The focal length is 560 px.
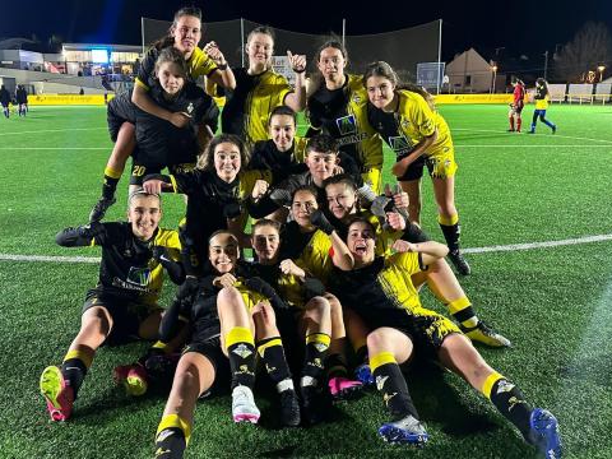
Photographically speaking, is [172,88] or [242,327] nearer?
[242,327]

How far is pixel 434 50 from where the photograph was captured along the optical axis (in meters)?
36.2

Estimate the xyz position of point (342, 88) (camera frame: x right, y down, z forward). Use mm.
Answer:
(277, -1084, 4287)

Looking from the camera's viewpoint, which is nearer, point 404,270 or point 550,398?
point 550,398

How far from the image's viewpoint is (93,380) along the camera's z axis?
2.91 metres

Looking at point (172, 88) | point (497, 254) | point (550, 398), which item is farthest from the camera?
point (497, 254)

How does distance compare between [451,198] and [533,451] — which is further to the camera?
[451,198]

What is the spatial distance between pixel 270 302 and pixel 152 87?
94.1 inches

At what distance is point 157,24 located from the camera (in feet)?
106

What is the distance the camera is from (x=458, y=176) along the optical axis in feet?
30.6

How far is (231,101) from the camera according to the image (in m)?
4.53

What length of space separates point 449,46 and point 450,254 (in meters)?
74.4

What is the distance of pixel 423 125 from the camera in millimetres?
4387

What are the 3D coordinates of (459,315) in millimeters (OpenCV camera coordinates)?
(913, 513, 3355)

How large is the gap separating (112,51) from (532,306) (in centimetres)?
7507

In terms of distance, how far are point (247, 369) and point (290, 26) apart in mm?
71608

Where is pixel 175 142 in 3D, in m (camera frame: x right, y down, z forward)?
(-1.10, -0.73, 4.61)

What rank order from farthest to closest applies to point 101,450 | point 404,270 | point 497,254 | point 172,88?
1. point 497,254
2. point 172,88
3. point 404,270
4. point 101,450

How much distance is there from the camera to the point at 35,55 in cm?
6727

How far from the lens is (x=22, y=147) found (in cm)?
1401

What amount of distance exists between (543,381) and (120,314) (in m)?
2.34

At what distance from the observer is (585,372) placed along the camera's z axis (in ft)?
9.86

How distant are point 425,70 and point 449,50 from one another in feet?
132
